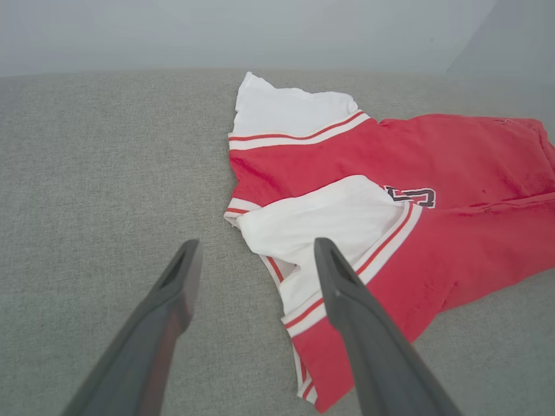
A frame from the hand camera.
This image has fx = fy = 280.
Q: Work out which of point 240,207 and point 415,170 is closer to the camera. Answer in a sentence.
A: Depth-wise, of point 240,207 and point 415,170, the nearer is point 240,207.
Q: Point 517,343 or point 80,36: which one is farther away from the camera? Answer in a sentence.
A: Comparing point 517,343 with point 80,36, the object at greater depth is point 80,36.
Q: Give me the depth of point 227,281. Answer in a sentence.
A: From the look of it, point 227,281 is 8.9 inches from the camera.
